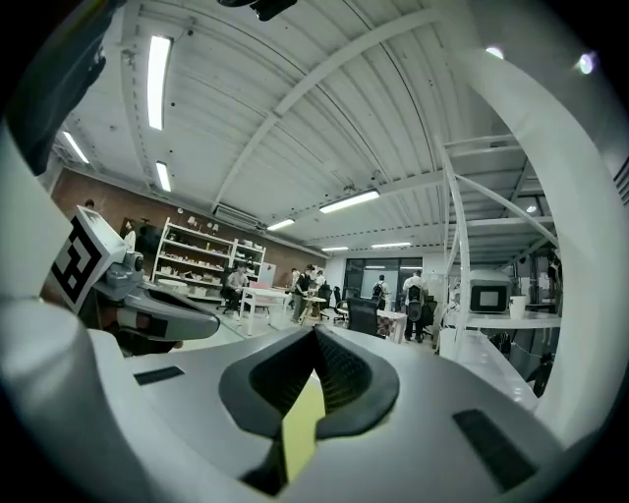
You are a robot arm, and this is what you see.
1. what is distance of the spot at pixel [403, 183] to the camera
roughly 78.3 inches
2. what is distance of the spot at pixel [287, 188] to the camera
roughly 111.8 inches
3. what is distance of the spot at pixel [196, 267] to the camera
roughly 135.1 inches
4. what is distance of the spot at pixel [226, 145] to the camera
roughly 71.1 inches
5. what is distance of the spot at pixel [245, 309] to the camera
roughly 135.8 inches
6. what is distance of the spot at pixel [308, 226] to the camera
roughly 184.0 inches
